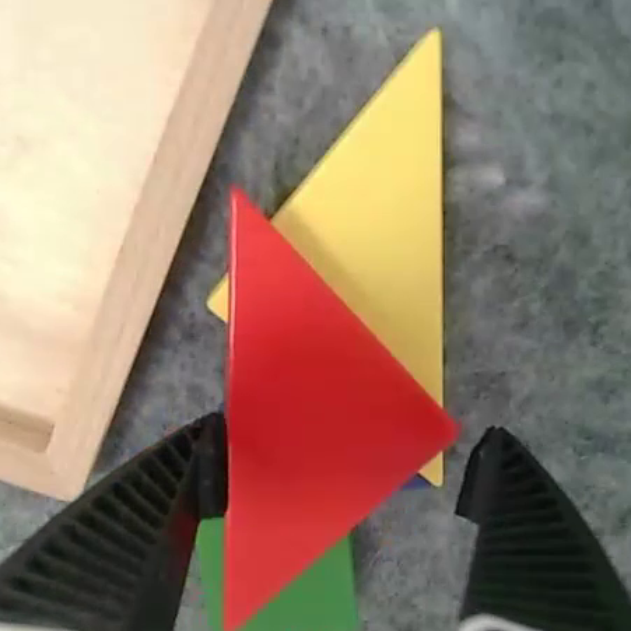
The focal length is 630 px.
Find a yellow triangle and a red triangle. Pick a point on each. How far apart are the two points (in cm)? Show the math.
Yellow triangle: pixel (364, 218), depth ≈ 13.1 cm
Red triangle: pixel (330, 424), depth ≈ 13.2 cm
Difference across the image ≈ 4.3 cm
Depth difference = 13.2 − 13.1 = 0.1 cm
Straight-line distance = √(difference across the image² + depth difference²) = √(4.3² + 0.1²) = 4.3 cm
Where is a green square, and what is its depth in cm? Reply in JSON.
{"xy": [315, 607], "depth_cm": 15.2}
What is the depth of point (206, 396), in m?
0.15
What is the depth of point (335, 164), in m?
0.13
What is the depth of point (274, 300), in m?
0.12
